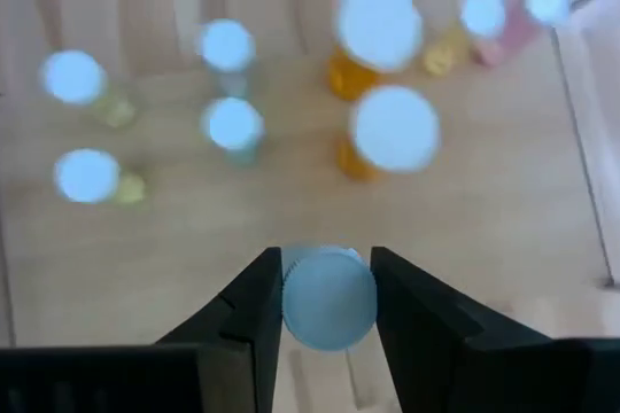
- Determine whether the white cap seen at [395, 124] is narrower than 96 millimetres. (Y/N)
- Y
- how wide would u say the bottle seen at [76, 82] is
Roughly is fine. Use a full sentence.
- The true width of the bottle seen at [76, 82] is 23 millimetres.
- Estimate depth: the bottle seen at [76, 82]. Roughly is fine. Use a full sentence.
- The depth of the bottle seen at [76, 82] is 183 millimetres.
- dist the white cap seen at [395, 124] to the bottle seen at [76, 82]? Roughly is fine. Use a full sentence.
- The estimated distance from the bottle seen at [76, 82] to the white cap seen at [395, 124] is 161 millimetres.
